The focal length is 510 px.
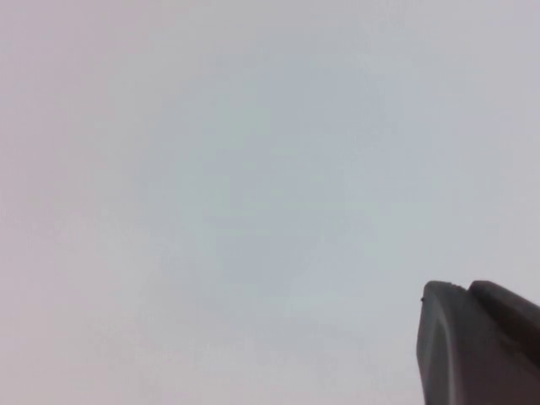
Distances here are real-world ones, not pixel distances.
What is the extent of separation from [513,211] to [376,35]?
0.236m

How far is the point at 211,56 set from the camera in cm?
52.6

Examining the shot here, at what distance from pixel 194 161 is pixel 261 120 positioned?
0.083m

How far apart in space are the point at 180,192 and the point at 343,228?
0.177m

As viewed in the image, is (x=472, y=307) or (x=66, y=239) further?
(x=66, y=239)

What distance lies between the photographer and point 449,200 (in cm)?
54.7

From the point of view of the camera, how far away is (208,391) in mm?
552

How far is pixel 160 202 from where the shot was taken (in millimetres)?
537

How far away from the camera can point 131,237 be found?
0.538 m

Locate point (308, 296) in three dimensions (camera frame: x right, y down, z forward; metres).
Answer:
(0.044, 0.089, 0.550)

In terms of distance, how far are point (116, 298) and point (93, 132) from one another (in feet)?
0.573

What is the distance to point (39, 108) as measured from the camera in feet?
1.722

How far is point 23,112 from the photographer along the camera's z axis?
1.723 ft

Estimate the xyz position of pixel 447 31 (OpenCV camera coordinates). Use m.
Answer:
(0.185, -0.187, 0.530)

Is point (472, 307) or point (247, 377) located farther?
point (247, 377)

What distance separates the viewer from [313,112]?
1.751 ft

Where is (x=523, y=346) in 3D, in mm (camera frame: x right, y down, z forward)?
(40, 21, 81)

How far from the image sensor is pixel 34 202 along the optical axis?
53.3 cm

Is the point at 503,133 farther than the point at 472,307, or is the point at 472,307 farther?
the point at 503,133

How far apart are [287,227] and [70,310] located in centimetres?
24.3

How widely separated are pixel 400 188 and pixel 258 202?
0.151 metres
